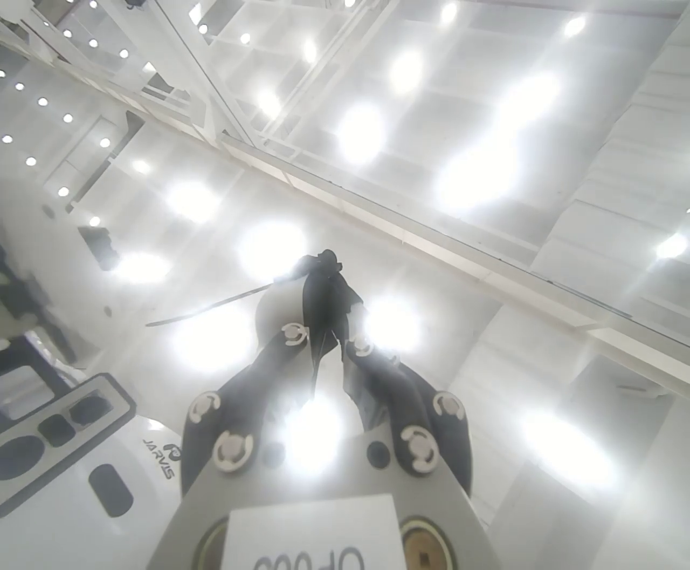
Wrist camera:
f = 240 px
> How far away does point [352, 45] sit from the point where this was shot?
11.8 feet
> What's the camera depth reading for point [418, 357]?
9.4 feet
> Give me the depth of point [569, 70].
9.6 feet
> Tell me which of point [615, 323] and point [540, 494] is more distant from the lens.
Point [540, 494]
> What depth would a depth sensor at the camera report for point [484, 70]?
10.8 feet
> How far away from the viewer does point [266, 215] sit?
12.4 feet
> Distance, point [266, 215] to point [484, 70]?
12.0 feet
